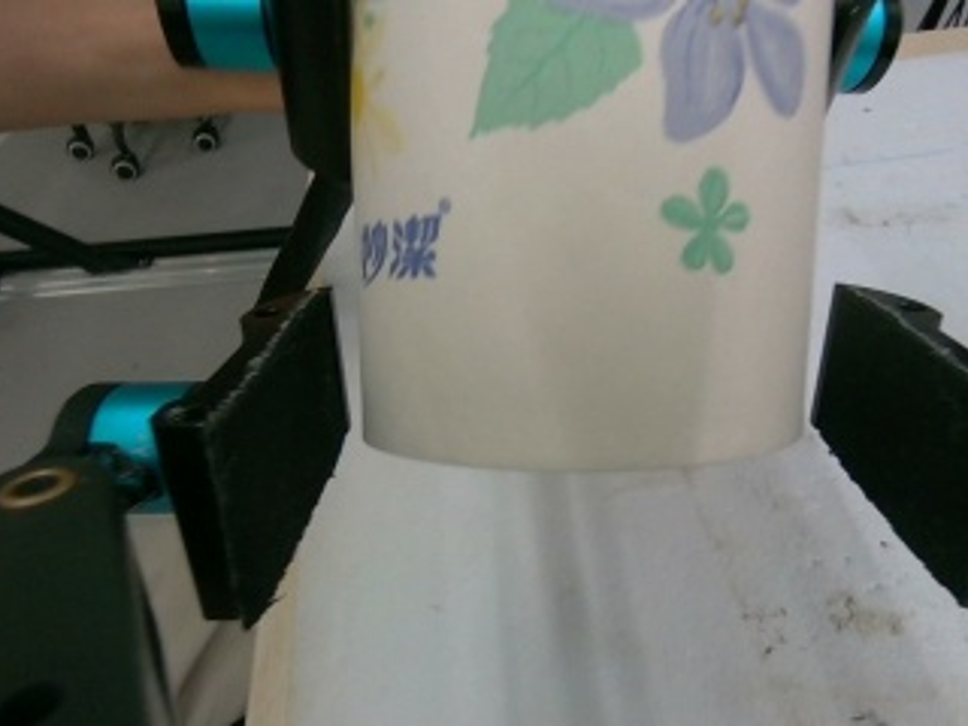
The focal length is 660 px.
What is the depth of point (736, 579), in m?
0.213
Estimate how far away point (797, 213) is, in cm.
8.2
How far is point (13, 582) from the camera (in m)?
0.055
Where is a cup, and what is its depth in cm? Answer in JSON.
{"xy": [588, 131], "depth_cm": 7.2}
